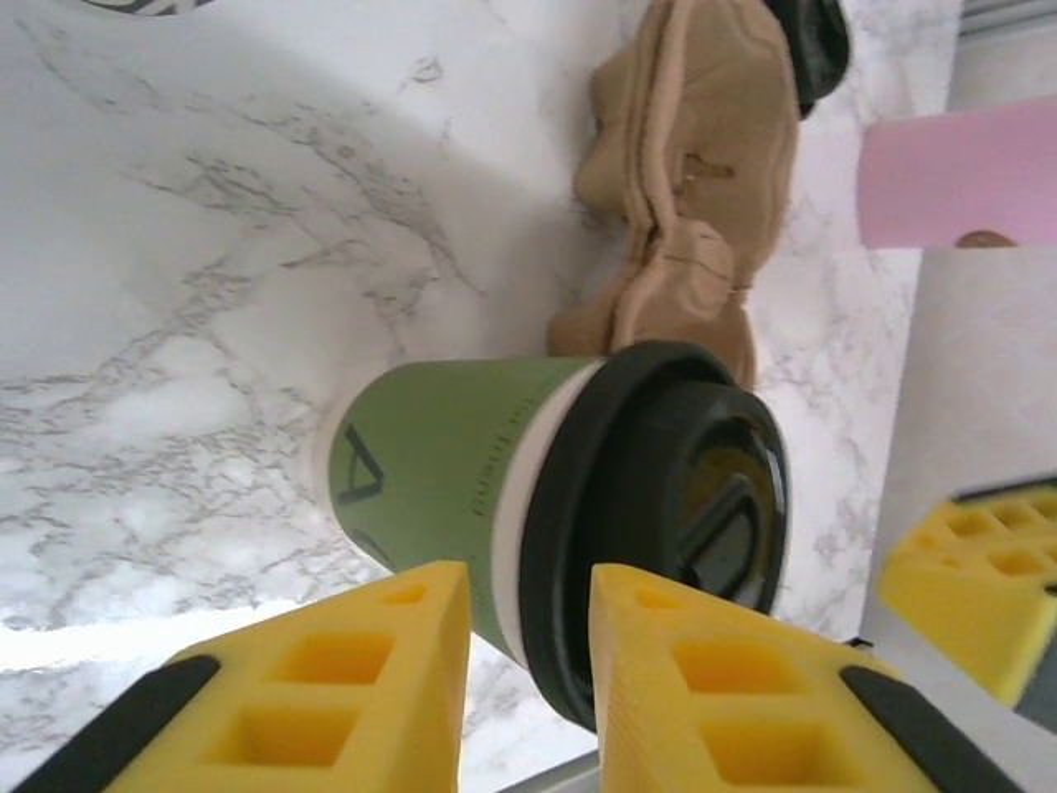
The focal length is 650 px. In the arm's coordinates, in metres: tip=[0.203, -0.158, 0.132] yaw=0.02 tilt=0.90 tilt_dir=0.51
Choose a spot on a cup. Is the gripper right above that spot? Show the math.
Cup: pixel (530, 470)
Where the gripper would land: (202, 456)
Gap right in the picture ~ 0.027 m
Gap up in the picture ~ 0.009 m, after correcting for the viewing angle (in raw pixels, the point is below the landing spot)
Picture right, in the arm's axes = (cos(yaw), sin(yaw)) = (cos(0.02), sin(0.02)) = (1.000, 0.020)
Picture up, in the arm's axes = (-sin(yaw), cos(yaw)) = (-0.020, 1.000)
Move = gap right * picture right + gap up * picture up = 0.027 * (1.000, 0.020) + 0.009 * (-0.020, 1.000) = (0.027, 0.010) m
Target = tip + move = (0.203, -0.158) + (0.027, 0.010) = (0.230, -0.148) m
Distance to move = sqrt(0.027**2 + 0.010**2) = 0.029 m
Lined up (within 0.02 m)? 0.029 >= 0.02, so no
